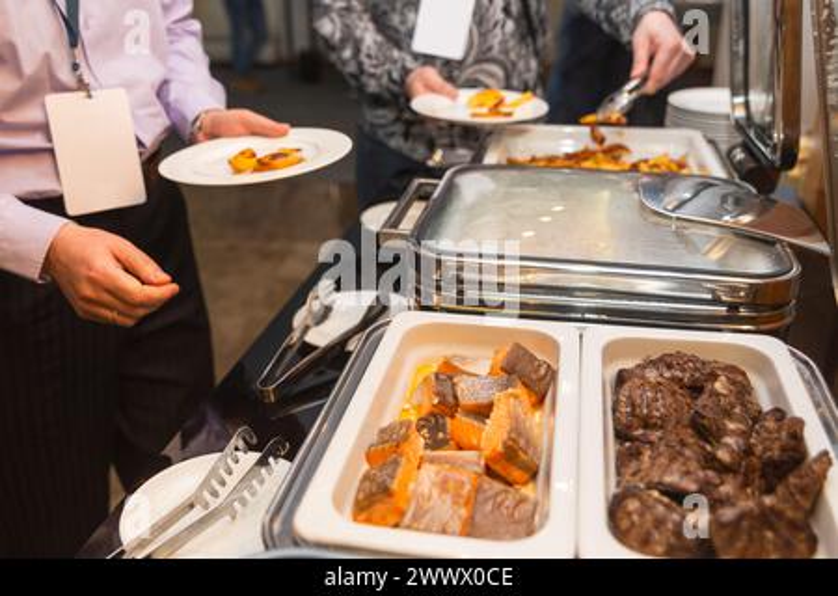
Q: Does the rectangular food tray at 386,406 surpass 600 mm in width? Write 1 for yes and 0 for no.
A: 0
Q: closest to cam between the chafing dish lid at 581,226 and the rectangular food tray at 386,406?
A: The nearer one is the rectangular food tray.
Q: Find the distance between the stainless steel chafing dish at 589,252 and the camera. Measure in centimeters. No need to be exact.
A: 146 cm from the camera.
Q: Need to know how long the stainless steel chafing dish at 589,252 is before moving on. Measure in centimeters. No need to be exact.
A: Looks like 50 cm.
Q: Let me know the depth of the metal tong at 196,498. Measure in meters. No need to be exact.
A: Around 1.19 m.
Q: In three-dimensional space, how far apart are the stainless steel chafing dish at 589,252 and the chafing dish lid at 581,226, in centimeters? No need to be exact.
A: My estimate is 9 cm.
